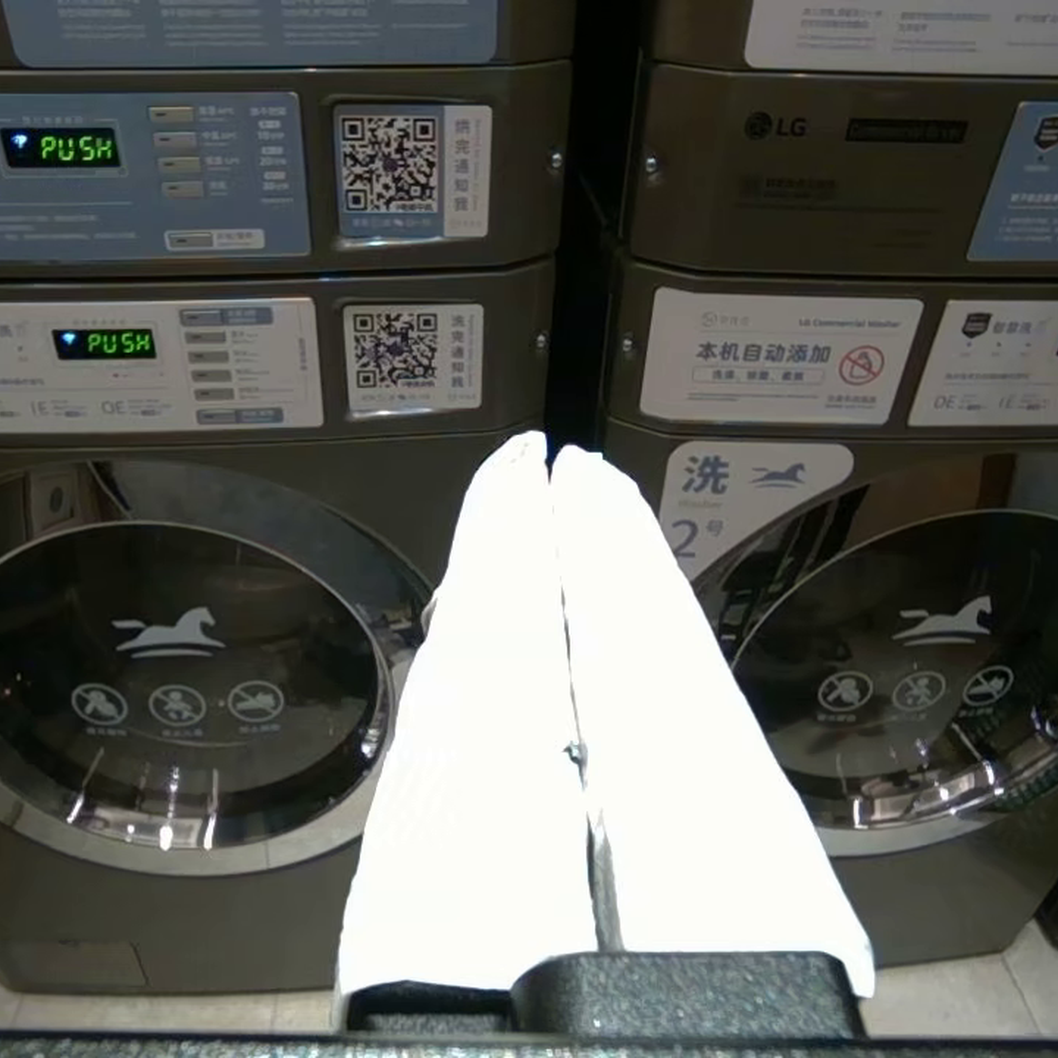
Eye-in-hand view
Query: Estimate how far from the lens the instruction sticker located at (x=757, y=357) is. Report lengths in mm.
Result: around 715 millimeters
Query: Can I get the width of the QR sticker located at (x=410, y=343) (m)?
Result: around 0.097 meters
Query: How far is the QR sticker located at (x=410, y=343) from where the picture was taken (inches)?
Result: around 27.7 inches
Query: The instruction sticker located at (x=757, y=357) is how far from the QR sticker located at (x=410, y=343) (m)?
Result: around 0.257 meters
